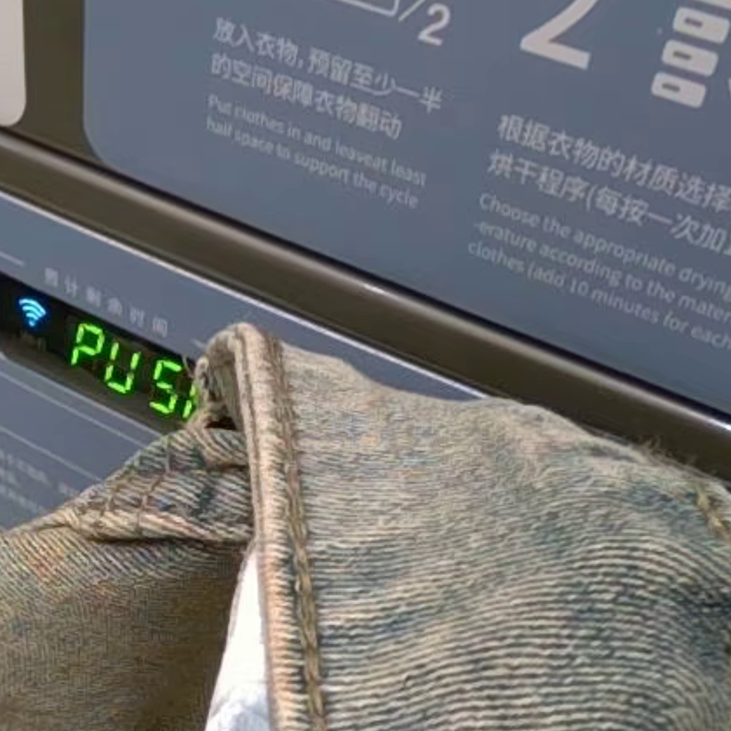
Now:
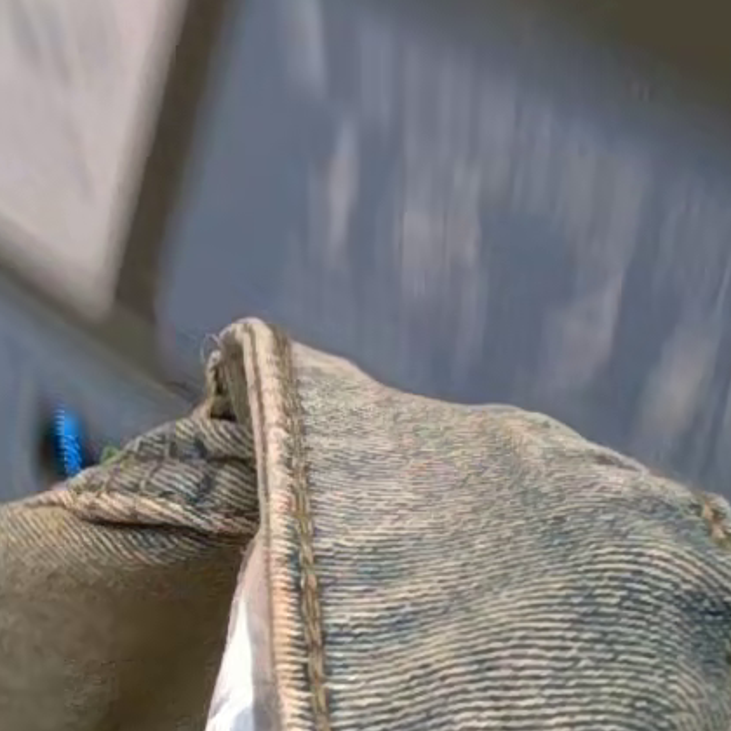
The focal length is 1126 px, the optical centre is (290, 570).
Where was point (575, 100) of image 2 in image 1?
out of view
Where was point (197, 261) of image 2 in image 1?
[122, 61]
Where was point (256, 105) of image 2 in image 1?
out of view
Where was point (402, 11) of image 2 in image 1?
out of view
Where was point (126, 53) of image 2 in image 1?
out of view
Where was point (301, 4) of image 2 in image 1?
out of view
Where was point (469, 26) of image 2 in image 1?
out of view
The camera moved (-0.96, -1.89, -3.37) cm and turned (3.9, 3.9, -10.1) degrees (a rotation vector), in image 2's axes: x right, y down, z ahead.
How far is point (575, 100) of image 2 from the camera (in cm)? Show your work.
Same point in image 1: out of view, so can't triangulate
Depth ≈ 19.7 cm
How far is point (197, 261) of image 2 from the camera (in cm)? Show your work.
Same point in image 1: (122, 61)
Lens distortion: small
Without the rotation = (122, 61) rotated by (-3.9, -3.9, 10.1) degrees = (133, 118)
Shift in y = 118 − 261 = -143 px
Pixels from centre = 118 − 570 = -452 px
Depth = (focal length × move down − pixels from centre × move ahead) ÷ shift = (1126 × (-1.89) − (-452) × (-3.37)) ÷ (-143) = (-2128.14 − 1523.24) ÷ (-143) = -3651.38 ÷ (-143) = 25.5 cm
